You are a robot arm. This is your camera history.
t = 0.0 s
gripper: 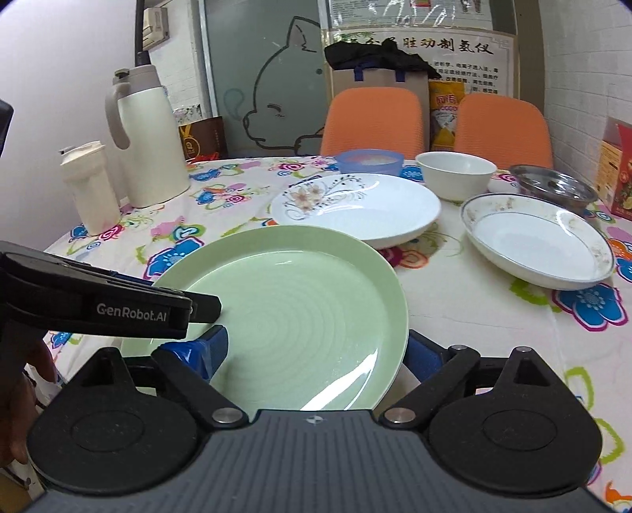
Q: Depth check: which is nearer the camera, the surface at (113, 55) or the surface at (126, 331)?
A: the surface at (126, 331)
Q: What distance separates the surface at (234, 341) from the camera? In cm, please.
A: around 15.3 cm
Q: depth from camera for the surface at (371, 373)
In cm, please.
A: around 12.5 cm
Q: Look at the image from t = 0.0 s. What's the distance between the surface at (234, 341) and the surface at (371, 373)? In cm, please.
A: around 7.5 cm
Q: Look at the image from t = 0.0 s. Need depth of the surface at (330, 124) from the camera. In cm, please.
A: around 97.1 cm
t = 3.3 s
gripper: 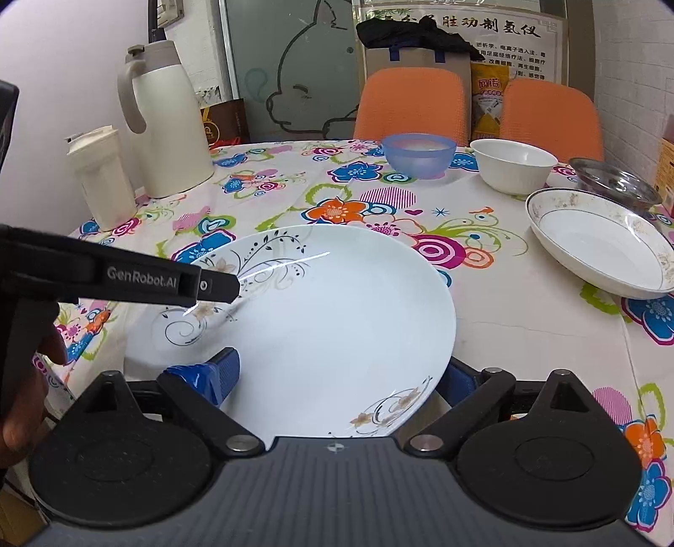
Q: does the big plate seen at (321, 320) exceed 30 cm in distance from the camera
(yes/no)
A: no
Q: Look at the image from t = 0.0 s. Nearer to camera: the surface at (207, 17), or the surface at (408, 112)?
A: the surface at (408, 112)
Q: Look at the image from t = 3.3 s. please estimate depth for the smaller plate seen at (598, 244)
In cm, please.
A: around 23.5 cm
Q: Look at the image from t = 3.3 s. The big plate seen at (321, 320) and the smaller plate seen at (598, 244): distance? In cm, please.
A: around 28.4 cm
